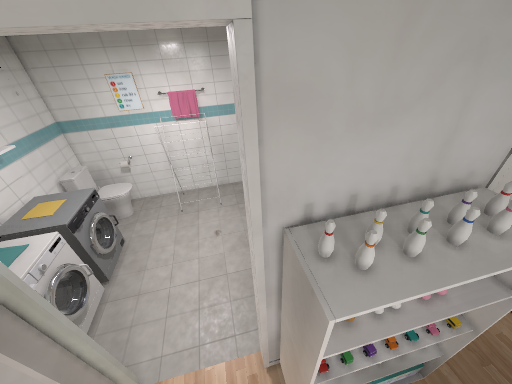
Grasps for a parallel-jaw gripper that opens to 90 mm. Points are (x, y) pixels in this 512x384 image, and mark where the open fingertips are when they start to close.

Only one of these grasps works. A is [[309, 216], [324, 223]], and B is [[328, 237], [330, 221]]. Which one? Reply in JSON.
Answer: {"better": "B", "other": "misses"}

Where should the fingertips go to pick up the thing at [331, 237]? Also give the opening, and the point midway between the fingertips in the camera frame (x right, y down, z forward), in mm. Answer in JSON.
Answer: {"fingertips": [[321, 225], [338, 235]], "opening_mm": 56, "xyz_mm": [215, 113, 605]}

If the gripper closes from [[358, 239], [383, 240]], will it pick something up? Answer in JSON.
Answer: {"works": true}

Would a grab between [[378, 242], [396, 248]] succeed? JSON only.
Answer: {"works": false, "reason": "finger_hits_object"}

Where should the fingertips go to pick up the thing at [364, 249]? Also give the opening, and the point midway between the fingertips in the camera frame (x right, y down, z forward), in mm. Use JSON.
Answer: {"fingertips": [[357, 236], [384, 247]], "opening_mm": 68, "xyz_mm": [311, 136, 562]}

